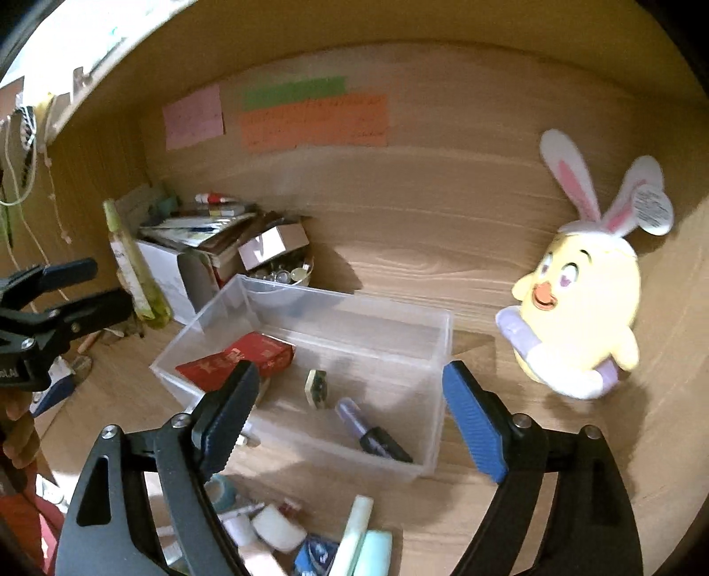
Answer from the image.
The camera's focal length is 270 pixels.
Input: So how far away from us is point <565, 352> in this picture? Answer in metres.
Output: 0.188
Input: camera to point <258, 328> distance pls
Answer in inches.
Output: 14.1
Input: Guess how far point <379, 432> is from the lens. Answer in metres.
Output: 0.209
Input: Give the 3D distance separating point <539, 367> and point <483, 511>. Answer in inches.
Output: 5.4
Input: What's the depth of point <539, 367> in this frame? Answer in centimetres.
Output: 19.5
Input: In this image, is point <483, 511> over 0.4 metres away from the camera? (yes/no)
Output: No.
